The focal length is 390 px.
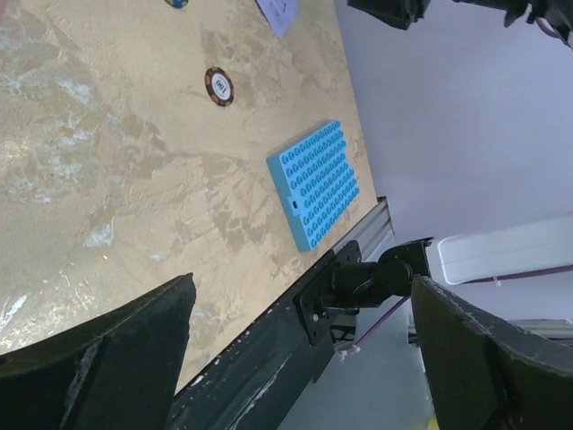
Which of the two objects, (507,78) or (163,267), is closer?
(163,267)

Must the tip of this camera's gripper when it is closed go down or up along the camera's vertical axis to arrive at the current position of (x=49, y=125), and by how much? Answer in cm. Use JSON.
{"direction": "up", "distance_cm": 8.3}

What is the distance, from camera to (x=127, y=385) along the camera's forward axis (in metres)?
0.099

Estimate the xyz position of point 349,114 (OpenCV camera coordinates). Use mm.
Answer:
(116, -184, 696)

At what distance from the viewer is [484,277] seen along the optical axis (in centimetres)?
41.8

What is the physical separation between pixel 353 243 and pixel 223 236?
287 millimetres

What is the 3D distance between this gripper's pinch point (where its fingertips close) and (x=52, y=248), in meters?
0.188

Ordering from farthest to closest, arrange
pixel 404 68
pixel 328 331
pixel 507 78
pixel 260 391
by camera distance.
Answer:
1. pixel 404 68
2. pixel 507 78
3. pixel 328 331
4. pixel 260 391

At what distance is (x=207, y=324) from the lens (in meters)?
0.354

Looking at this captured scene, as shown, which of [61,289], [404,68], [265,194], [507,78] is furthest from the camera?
[404,68]

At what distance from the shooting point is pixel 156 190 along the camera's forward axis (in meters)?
0.326

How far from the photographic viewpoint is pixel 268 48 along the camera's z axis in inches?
19.31

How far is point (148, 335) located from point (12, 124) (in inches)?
8.08

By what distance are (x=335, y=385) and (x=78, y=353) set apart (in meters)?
0.496

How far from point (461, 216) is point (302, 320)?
419 mm

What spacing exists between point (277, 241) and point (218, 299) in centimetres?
11.5

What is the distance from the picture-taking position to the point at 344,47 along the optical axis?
2.342 feet

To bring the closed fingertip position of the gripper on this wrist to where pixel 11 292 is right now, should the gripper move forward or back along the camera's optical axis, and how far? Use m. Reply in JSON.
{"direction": "forward", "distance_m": 0.086}

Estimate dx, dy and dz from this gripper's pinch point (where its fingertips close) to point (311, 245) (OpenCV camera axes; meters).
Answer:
(0.026, 0.014, 0.341)

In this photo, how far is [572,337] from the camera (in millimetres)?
630

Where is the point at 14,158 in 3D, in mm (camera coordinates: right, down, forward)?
(-162, -34, 245)

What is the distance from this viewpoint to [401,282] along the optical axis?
457 millimetres

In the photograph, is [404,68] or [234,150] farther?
[404,68]

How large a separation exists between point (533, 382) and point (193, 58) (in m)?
0.387

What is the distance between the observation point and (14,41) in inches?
9.94

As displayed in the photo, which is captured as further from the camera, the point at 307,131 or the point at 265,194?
the point at 307,131

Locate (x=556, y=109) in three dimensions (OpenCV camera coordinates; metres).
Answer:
(0.438, -0.171, 0.581)
